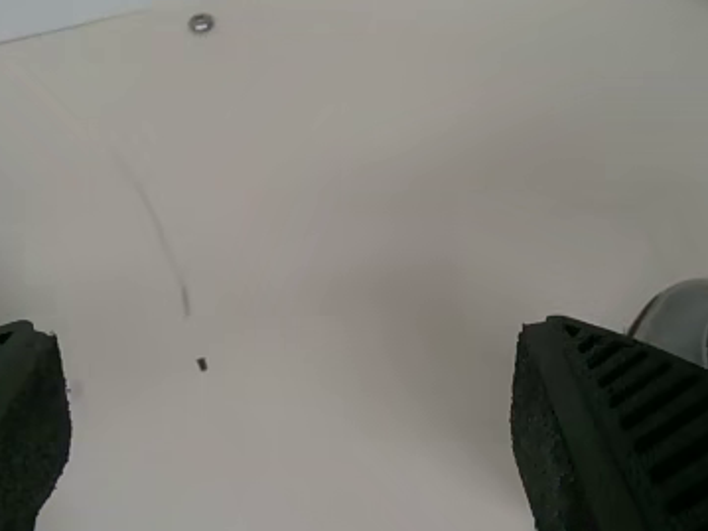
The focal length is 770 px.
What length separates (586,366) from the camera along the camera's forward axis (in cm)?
10.7

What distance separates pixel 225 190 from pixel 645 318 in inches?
9.12

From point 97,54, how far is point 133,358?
0.618 ft

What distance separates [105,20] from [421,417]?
29.4cm

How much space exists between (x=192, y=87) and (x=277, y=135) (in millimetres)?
58

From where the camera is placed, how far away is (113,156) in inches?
16.10

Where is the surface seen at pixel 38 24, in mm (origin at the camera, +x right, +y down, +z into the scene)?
(-182, -138, 439)

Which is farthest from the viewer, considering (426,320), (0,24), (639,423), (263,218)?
(0,24)

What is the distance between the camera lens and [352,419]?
348 millimetres

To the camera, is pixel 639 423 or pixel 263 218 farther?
pixel 263 218

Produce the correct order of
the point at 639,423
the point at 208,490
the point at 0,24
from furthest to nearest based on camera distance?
the point at 0,24
the point at 208,490
the point at 639,423

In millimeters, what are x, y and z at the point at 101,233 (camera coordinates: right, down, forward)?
(-128, -16, 388)

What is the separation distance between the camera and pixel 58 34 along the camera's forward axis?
0.445m

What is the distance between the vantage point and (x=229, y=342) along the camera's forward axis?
1.193ft

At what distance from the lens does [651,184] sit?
403mm

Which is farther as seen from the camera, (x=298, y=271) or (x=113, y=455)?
(x=298, y=271)

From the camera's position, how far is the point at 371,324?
14.50 inches

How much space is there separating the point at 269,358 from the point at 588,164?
196 millimetres

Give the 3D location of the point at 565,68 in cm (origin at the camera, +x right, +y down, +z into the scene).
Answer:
(11.9, -11.1, 43.7)

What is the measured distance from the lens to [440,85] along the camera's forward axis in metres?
0.430

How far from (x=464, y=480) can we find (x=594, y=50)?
10.15 inches

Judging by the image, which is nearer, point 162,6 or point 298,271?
point 298,271

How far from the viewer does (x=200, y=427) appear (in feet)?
1.133
